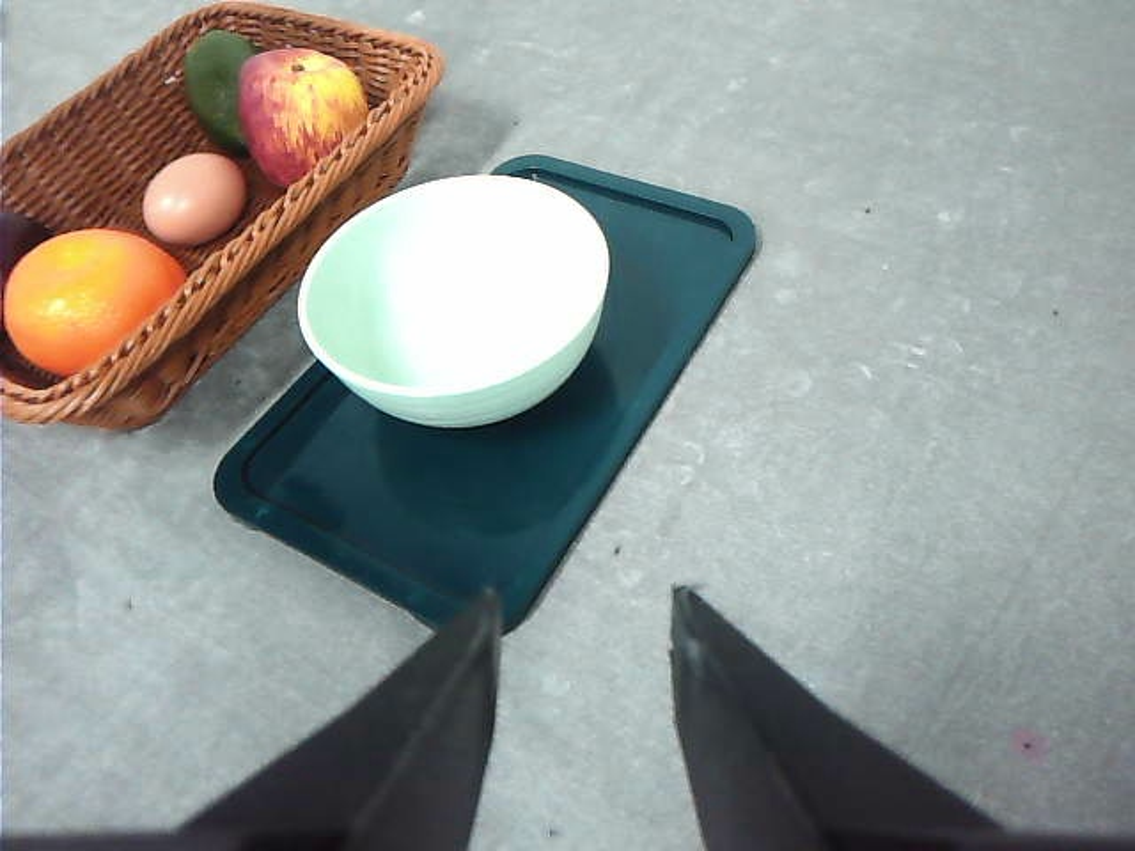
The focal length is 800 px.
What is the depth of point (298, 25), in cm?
48.8
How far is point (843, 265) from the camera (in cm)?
41.3
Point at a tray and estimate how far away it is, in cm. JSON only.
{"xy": [428, 515], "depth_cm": 34.5}
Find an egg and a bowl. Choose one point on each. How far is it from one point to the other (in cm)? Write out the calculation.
Egg: pixel (195, 199), depth: about 43.0 cm
Bowl: pixel (451, 302), depth: about 39.8 cm
Difference in the image plane: about 15.3 cm
Depth difference = 43.0 - 39.8 = 3.2 cm
Straight-line distance = sqrt(difference in the image plane^2 + depth difference^2) = sqrt(15.3^2 + 3.2^2) = 15.6 cm
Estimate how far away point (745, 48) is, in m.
0.537
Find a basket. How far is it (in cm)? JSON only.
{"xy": [80, 167], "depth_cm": 45.8}
